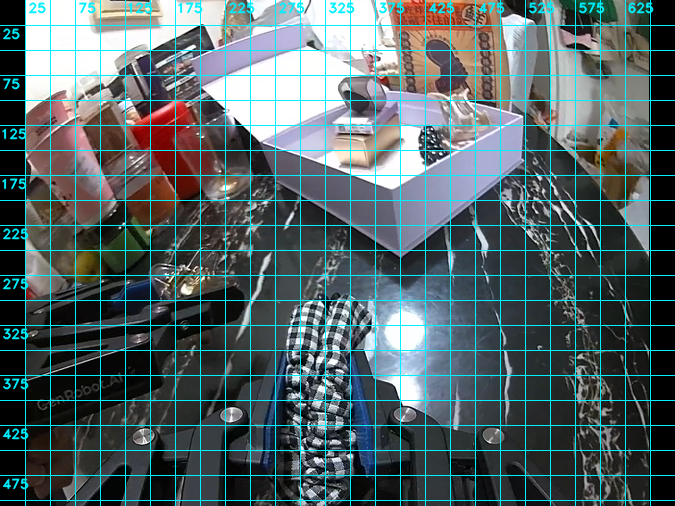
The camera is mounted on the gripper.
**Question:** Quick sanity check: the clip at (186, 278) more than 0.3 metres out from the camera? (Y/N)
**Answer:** N.

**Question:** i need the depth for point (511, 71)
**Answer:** 0.475 metres.

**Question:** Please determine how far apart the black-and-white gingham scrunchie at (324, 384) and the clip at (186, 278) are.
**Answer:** 0.095 metres.

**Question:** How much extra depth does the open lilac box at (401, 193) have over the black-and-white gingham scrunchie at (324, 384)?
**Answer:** 0.096 metres.

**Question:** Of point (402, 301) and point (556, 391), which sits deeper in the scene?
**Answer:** Point (402, 301).

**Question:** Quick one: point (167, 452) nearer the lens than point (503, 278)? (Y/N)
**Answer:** Y.

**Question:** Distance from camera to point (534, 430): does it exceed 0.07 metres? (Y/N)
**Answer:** Y.

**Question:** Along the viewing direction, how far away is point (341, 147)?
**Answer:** 0.336 metres.

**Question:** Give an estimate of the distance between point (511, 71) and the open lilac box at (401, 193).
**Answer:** 0.573 metres.

